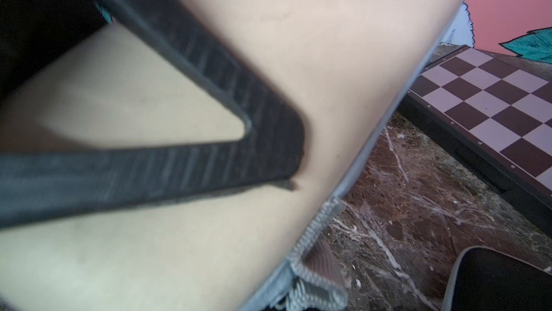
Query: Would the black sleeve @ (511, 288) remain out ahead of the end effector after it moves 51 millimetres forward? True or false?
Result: False.
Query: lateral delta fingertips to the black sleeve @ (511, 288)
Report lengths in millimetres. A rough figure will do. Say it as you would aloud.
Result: Right by one hundred fifty-one millimetres.
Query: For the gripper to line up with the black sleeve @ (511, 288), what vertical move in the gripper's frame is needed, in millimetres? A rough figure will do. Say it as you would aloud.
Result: Down by fifty-eight millimetres.
